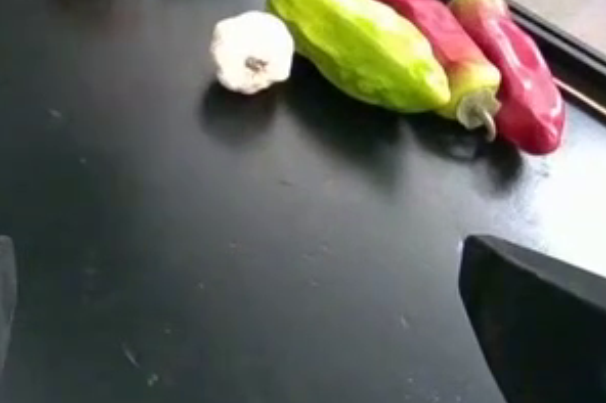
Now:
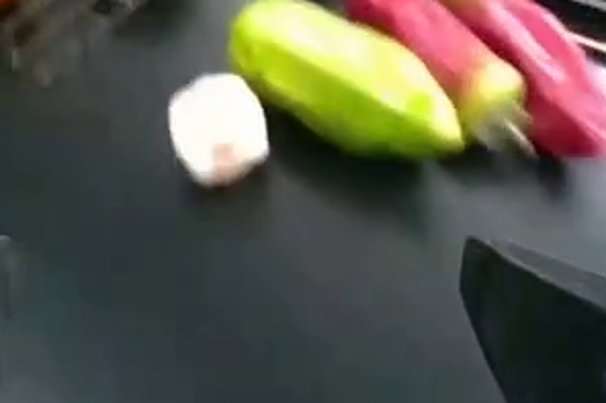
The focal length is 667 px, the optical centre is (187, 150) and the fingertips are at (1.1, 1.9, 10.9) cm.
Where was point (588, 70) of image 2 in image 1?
[550, 86]
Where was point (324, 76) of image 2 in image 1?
[352, 31]
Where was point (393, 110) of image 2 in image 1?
[401, 70]
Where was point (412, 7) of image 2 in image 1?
[426, 5]
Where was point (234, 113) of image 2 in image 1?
[272, 39]
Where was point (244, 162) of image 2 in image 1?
[268, 79]
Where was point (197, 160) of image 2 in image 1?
[230, 68]
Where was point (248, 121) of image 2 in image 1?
[281, 49]
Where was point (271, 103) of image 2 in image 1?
[297, 44]
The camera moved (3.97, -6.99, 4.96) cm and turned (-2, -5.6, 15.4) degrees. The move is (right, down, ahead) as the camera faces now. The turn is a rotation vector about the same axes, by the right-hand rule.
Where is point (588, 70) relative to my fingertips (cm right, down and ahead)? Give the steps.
Match in image 1: (550, 86)
Lens distortion: small
Without the rotation = (550, 86) rotated by (2, 5.6, -15.4) degrees = (605, -52)
Parallax in y = -52 − 70 = -122 px
Pixels from centre = -52 − 150 = -202 px
Depth = (focal length × move down − pixels from centre × move ahead) ÷ parallax = (667 × (-6.99) − (-202) × 4.96) ÷ (-122) = (-4662.33 − (-1001.92)) ÷ (-122) = -3660.41 ÷ (-122) = 30.0 cm
Right of the camera ≈ 18.2 cm
Down from the camera ≈ -3.6 cm
Offset = (right, down, depth) − fingertips = (18.2, -3.6, 30.0) − (1.1, 1.9, 10.9) = (17.1, -5.5, 19.1) cm
Is that point where the fingertips would close? no
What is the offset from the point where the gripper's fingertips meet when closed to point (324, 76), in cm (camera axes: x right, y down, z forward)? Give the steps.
Match in image 1: (352, 31)
Lens distortion: small
Without the rotation = (352, 31) rotated by (2, 5.6, -15.4) degrees = (381, -46)
Parallax in y = -46 − 76 = -122 px
Pixels from centre = -46 − 150 = -196 px
Depth = (focal length × move down − pixels from centre × move ahead) ÷ parallax = (667 × (-6.99) − (-196) × 4.96) ÷ (-122) = (-4662.33 − (-972.16)) ÷ (-122) = -3690.17 ÷ (-122) = 30.2 cm
Right of the camera = (x − centre x) × depth ÷ focal length = (324 − 187) × 30.2 ÷ 667 = 6.2 cm
Down from the camera = (y − centre y) × depth ÷ focal length = (76 − 150) × 30.2 ÷ 667 = -3.4 cm
Offset = (right, down, depth) − fingertips = (6.2, -3.4, 30.2) − (1.1, 1.9, 10.9) = (5.1, -5.3, 19.3) cm
Is that point where the fingertips would close? no
